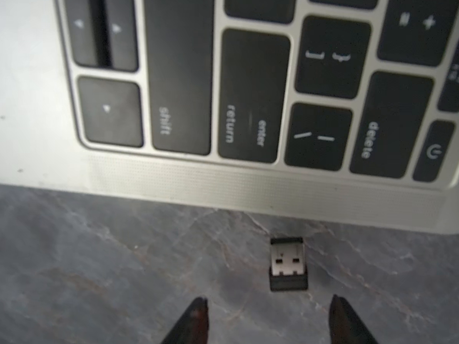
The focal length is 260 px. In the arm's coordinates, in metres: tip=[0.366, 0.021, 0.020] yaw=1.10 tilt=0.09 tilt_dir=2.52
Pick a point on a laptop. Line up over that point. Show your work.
Laptop: at (319, 81)
Where the gripper would land: (267, 295)
Gap right in the image ≈ 0.013 m
Gap up in the image ≈ 0.076 m
Image right, in the arm's axes = (cos(yaw), sin(yaw)) = (cos(1.10), sin(1.10)) = (0.454, 0.891)
Image up, in the arm's axes = (-sin(yaw), cos(yaw)) = (-0.891, 0.454)
Move = gap right * image right + gap up * image up = 0.013 * (0.454, 0.891) + 0.076 * (-0.891, 0.454) = (-0.062, 0.046) m
Target = tip + move = (0.366, 0.021) + (-0.062, 0.046) = (0.304, 0.067) m
Length of the move = sqrt((-0.062)^2 + 0.046^2) = 0.077 m
Lined up before the move (within 0.02 m)? 0.077 >= 0.02, so no
